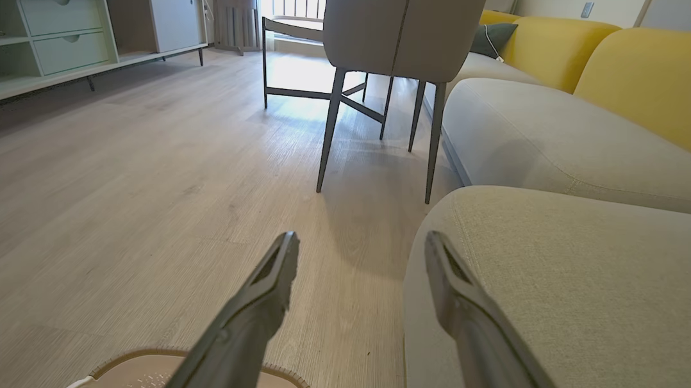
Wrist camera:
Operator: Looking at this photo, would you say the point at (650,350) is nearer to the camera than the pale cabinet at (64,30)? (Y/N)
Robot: Y
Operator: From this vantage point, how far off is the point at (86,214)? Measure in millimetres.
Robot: Its depth is about 892 millimetres.
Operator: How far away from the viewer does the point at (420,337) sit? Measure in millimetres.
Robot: 438 millimetres, roughly.
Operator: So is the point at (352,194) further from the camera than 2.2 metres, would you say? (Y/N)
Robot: N
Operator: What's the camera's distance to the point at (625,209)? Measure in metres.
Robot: Around 0.45 metres.
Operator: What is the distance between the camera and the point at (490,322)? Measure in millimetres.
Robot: 71 millimetres.
